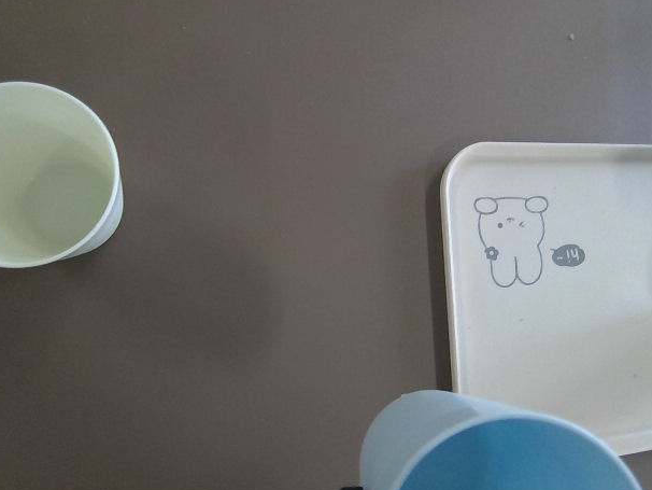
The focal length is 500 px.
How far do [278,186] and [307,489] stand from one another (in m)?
0.187

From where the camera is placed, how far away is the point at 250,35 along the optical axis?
1.051 ft

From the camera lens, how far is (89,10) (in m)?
0.298

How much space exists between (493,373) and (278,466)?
155 mm

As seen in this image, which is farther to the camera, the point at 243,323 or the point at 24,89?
the point at 243,323

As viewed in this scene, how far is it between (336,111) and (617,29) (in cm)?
24.8

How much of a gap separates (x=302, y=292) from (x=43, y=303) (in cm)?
14.6

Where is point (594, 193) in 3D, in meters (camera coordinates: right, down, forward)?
(0.201, -0.039, 0.373)

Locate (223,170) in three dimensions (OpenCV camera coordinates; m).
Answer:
(-0.063, -0.046, 0.309)

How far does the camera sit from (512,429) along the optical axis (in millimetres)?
208

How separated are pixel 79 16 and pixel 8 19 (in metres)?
0.038

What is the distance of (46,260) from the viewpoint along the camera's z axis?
0.675 feet

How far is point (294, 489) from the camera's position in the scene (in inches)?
11.88

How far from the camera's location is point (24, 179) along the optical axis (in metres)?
0.278

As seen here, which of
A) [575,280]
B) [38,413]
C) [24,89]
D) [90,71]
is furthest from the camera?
[575,280]

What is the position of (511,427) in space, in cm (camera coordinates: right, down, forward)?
(7.8, 7.6, 20.8)

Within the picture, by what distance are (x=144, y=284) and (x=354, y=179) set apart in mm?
145

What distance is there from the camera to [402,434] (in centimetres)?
19.6

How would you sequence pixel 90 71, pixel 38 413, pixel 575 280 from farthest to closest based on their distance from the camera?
pixel 575 280 → pixel 90 71 → pixel 38 413

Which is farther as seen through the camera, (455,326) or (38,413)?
(455,326)

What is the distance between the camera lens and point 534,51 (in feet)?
1.223

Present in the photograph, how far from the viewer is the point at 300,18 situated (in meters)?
0.330

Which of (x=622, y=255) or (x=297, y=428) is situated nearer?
(x=297, y=428)
